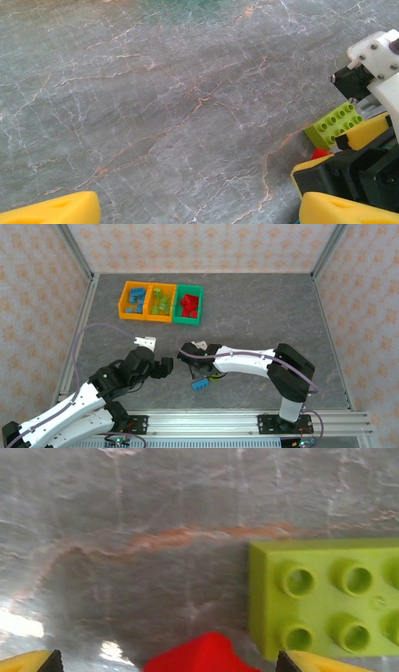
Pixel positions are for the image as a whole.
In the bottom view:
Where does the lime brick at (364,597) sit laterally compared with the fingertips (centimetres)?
5.4 centimetres right.
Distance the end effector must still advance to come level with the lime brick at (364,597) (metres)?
Roughly 0.015 metres.
